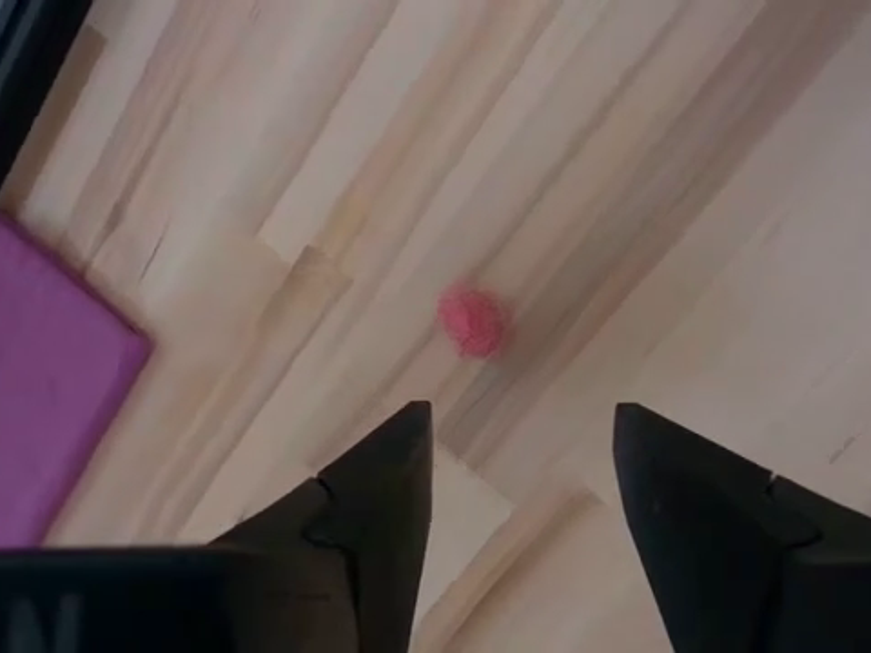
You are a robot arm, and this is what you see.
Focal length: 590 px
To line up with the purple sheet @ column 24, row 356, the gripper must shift left.
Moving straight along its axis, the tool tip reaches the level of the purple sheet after 6.4 in.
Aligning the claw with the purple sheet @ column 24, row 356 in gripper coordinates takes 8.9 in left and 2.0 in down.
